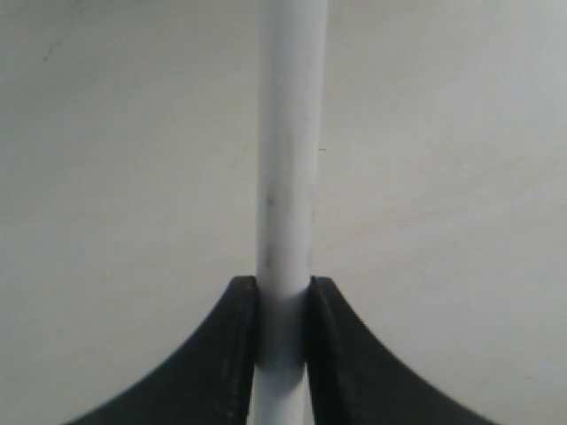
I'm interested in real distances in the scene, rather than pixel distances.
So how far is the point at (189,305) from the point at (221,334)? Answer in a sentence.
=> I get 180 millimetres.
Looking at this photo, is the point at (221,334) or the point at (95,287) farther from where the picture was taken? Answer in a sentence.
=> The point at (95,287) is further away.
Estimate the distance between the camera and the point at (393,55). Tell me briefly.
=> Roughly 240 millimetres from the viewpoint.
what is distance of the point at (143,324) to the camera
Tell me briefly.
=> Roughly 256 millimetres.
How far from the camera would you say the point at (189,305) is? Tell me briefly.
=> Around 256 millimetres.
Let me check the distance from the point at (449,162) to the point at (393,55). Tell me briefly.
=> Around 69 millimetres.
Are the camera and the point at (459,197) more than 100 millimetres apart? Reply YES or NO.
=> YES
